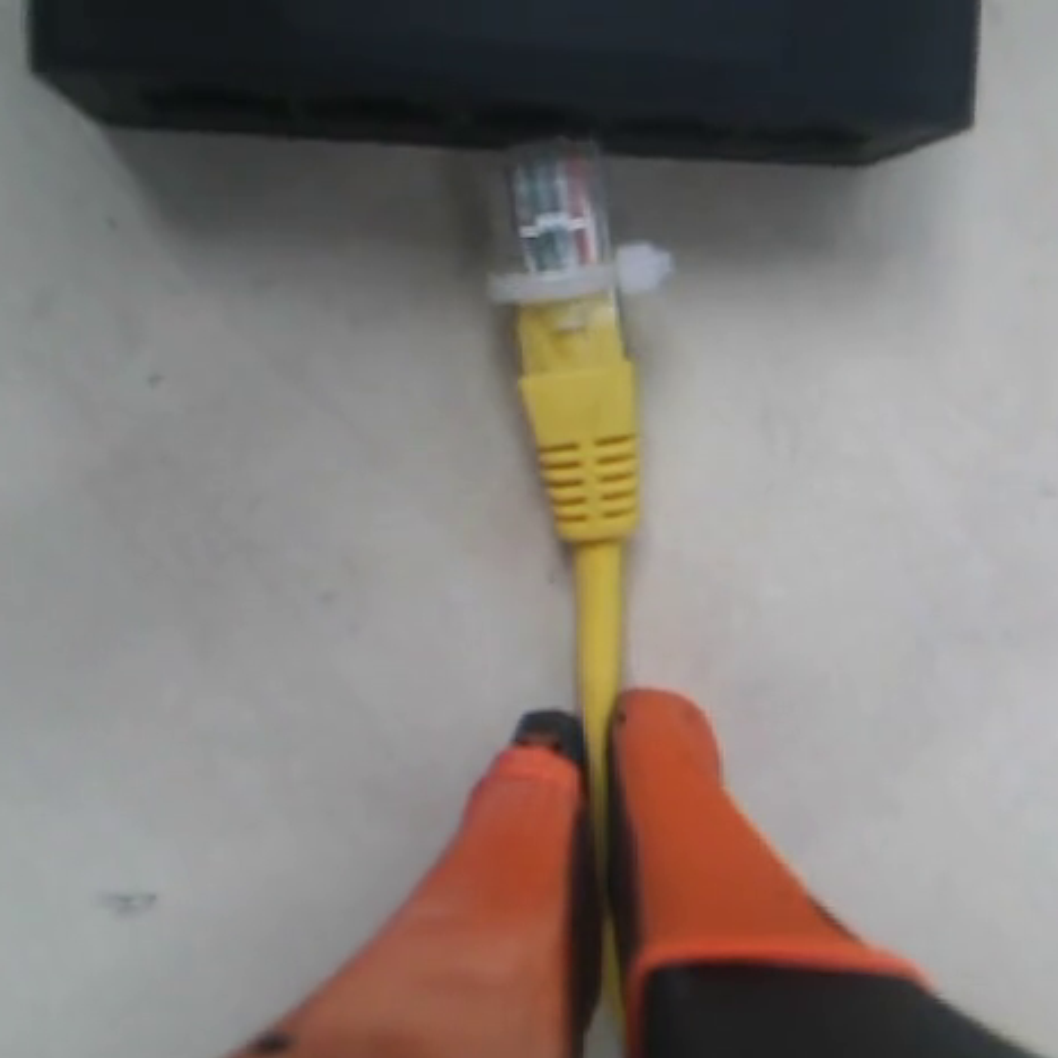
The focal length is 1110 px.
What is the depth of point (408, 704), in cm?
12.5
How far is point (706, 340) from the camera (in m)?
0.127
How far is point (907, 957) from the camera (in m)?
0.141
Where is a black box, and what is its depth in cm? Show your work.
Location: (783, 80)
Edge pixels: (53, 81), (973, 81)
Size in pixels = 973 − 53 = 920 px
Actual size ≈ 8.2 cm
Distance from the camera = focal length × actual size ÷ size in pixels = 1110 × 8.2 ÷ 920 = 9.9 cm
